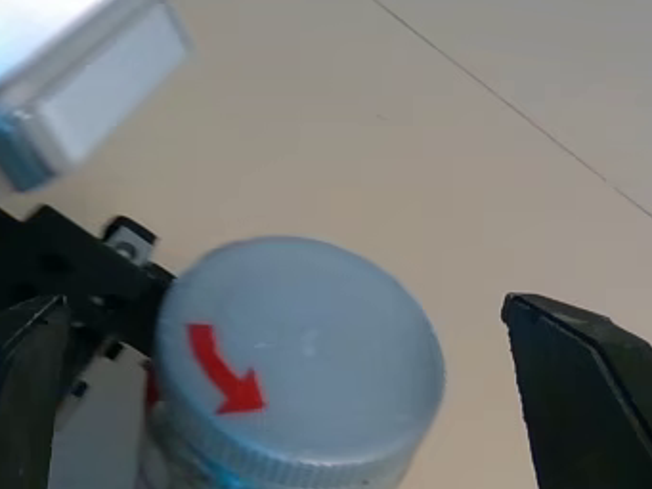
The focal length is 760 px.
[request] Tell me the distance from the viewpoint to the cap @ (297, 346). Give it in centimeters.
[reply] 13.4
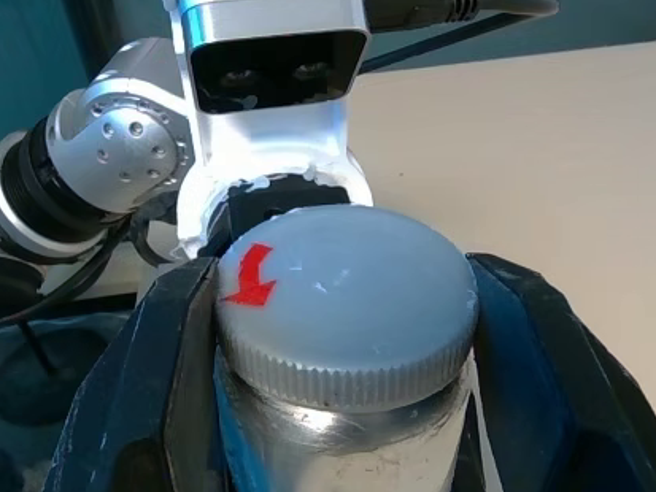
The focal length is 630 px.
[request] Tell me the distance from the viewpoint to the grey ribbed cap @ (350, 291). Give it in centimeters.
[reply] 11.8
